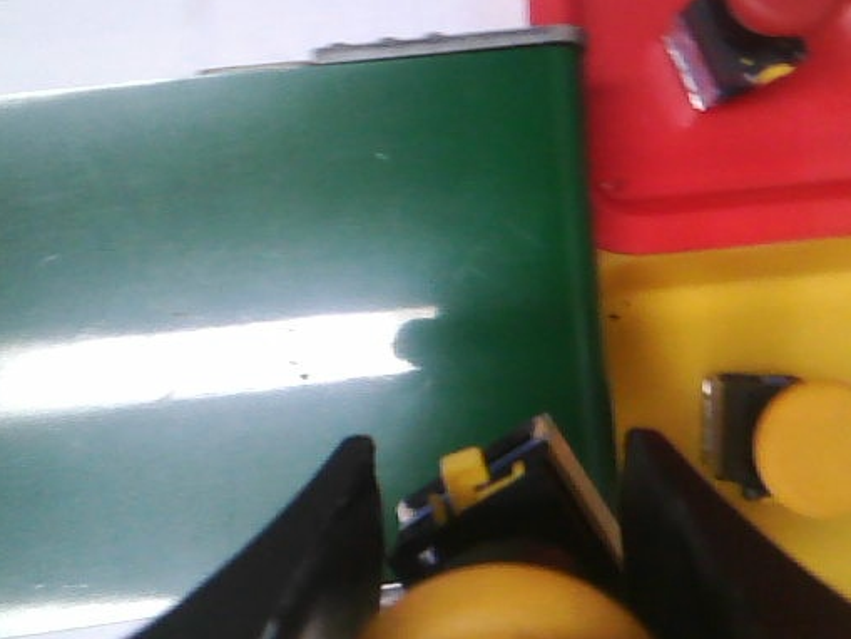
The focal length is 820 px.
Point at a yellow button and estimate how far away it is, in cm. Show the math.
Pixel: (825, 442)
Edge pixels: (824, 382), (824, 517)
Size in pixels = 517 − 382 = 135 px
True size ≈ 3.7 cm
Distance = focal length × true size / size in pixels = 820 × 3.7 / 135 = 22.5 cm
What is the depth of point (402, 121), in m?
0.237
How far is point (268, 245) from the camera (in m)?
0.234
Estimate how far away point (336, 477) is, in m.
0.098
